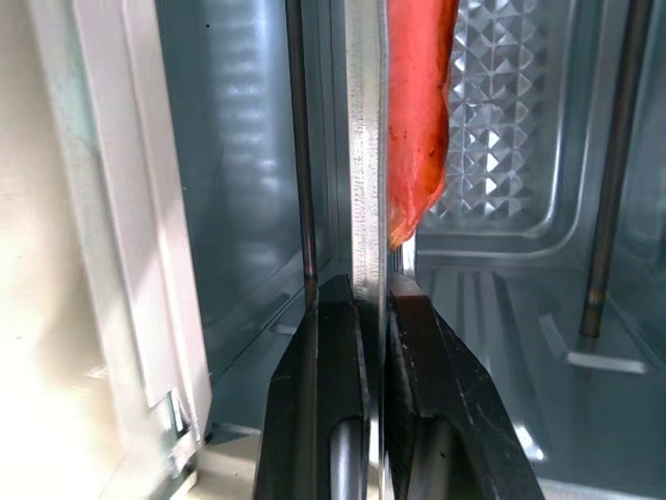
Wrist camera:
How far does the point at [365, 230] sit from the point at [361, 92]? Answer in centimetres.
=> Approx. 2.5 cm
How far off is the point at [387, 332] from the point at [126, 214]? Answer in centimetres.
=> Approx. 6.6 cm
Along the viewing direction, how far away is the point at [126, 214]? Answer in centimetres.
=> Approx. 9.6 cm
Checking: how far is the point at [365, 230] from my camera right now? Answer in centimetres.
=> Approx. 7.7 cm
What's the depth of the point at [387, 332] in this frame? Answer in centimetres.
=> Approx. 7.6 cm
